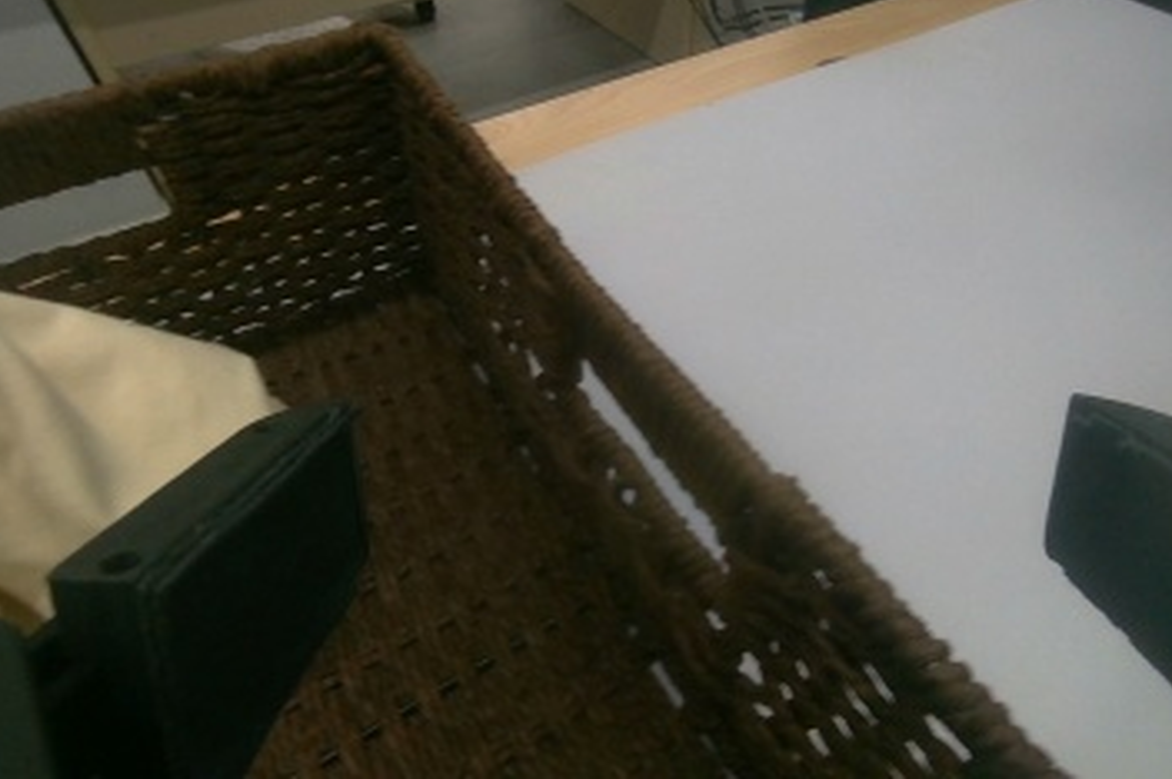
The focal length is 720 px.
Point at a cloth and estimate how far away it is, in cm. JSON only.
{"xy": [58, 431], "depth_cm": 17.0}
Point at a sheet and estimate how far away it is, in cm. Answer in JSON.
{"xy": [953, 231], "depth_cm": 38.0}
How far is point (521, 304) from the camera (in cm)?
22.3
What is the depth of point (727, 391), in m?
0.302
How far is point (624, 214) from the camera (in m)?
0.389
